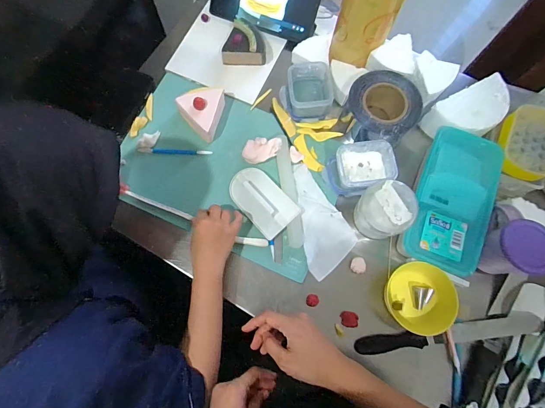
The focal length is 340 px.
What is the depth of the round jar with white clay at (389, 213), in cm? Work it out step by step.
Opposite edges: (353, 210), (418, 210)
Physical size across the view ≈ 11.5 cm
Size in the image = 418 - 353 = 65 px
Depth = focal length · physical size / size in the image = 340 · 11.5 / 65 = 60.2 cm
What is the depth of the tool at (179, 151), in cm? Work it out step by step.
Opposite edges: (137, 150), (212, 153)
Physical size across the view ≈ 15.3 cm
Size in the image = √((212 - 137)² + (153 - 150)²) = 75 px
Depth = focal length · physical size / size in the image = 340 · 15.3 / 75 = 69.4 cm
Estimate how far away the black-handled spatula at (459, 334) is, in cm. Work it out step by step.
Opposite edges: (354, 349), (540, 319)
Physical size across the view ≈ 32.8 cm
Size in the image = √((540 - 354)² + (349 - 319)²) = 188 px
Depth = focal length · physical size / size in the image = 340 · 32.8 / 188 = 59.3 cm
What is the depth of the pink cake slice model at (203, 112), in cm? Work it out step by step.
Opposite edges: (207, 87), (207, 143)
Physical size across the view ≈ 11.2 cm
Size in the image = 143 - 87 = 56 px
Depth = focal length · physical size / size in the image = 340 · 11.2 / 56 = 68.0 cm
